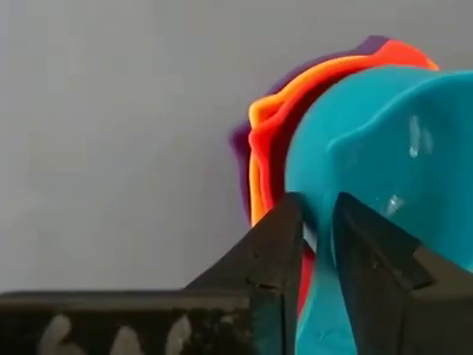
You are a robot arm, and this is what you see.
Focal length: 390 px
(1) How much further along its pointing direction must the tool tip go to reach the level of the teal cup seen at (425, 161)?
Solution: 21 mm along the approach axis.
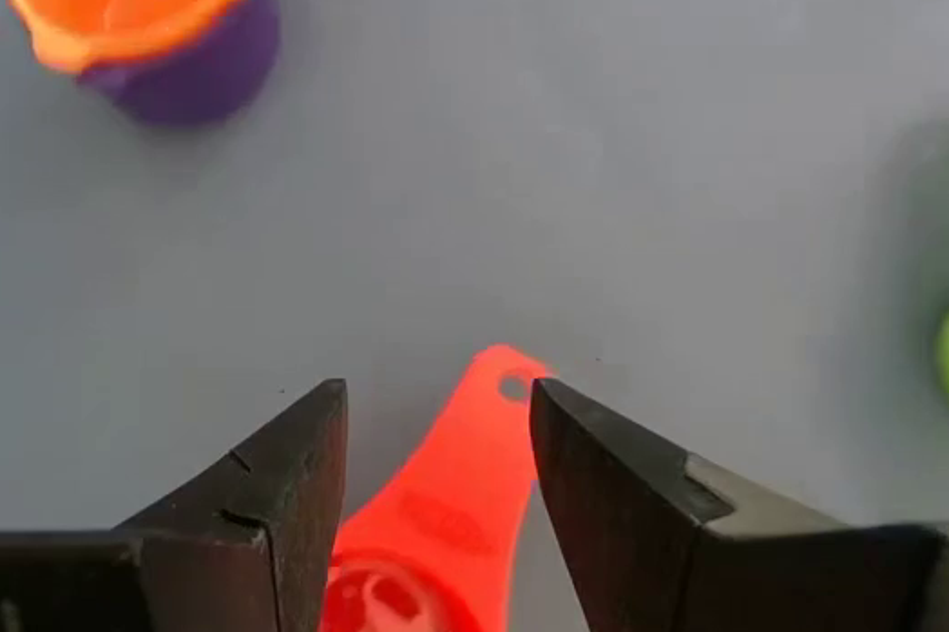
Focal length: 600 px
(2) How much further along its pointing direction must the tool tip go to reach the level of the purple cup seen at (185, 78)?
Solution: 113 mm along the approach axis.
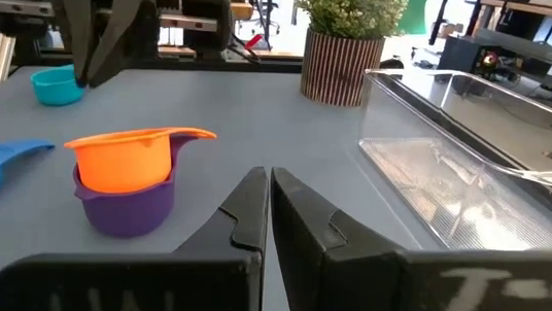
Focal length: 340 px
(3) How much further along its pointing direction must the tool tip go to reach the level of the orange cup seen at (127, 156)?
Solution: 142 mm along the approach axis.
